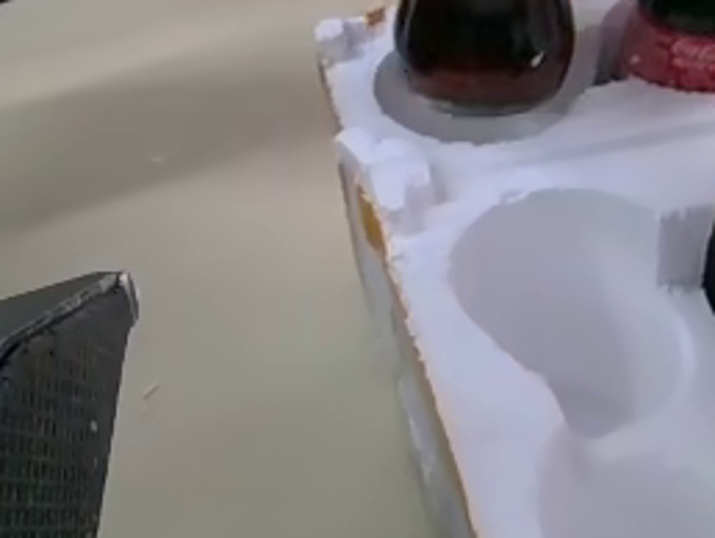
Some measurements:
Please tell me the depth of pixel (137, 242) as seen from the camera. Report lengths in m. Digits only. 0.449
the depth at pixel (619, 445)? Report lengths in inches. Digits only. 11.3
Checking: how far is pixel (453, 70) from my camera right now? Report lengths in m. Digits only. 0.339
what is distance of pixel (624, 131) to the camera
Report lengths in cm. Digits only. 33.9
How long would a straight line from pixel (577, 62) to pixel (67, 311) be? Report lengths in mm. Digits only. 297
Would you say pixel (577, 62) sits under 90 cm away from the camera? yes
